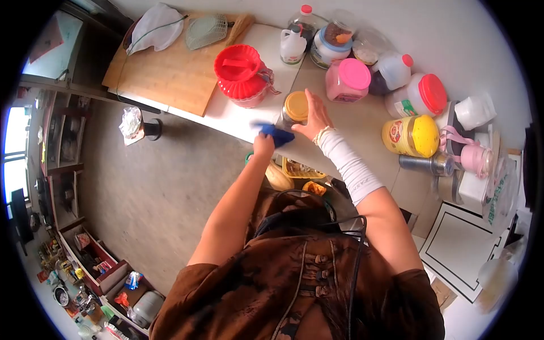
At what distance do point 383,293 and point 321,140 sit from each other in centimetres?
35.0

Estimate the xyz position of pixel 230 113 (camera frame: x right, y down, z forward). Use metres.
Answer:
(-0.157, -0.214, 0.645)

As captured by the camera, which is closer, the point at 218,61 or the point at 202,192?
the point at 218,61

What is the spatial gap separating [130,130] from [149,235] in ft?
3.96

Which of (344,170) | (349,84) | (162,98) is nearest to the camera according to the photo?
(344,170)

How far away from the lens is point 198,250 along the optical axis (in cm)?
27.4

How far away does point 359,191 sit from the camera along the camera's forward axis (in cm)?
33.0

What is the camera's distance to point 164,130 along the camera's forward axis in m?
1.33

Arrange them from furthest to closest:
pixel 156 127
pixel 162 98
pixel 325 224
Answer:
pixel 156 127
pixel 162 98
pixel 325 224

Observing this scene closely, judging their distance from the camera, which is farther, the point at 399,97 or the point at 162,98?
the point at 162,98

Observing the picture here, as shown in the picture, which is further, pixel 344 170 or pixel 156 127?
pixel 156 127

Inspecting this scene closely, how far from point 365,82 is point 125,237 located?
265.2 cm

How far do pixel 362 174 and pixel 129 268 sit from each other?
2895 mm

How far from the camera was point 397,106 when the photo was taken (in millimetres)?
540

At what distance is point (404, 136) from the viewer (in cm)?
47.9

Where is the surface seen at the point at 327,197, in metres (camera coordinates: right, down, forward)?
(0.431, 0.225, 1.270)

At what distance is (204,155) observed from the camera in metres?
1.35

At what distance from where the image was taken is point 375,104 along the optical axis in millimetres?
664

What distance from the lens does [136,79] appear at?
570 mm

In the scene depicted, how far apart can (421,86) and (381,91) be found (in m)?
0.21

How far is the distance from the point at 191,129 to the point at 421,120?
1506 mm

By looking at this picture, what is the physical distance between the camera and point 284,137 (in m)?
0.60

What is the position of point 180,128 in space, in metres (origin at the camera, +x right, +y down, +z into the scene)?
(-0.776, -0.339, 1.320)
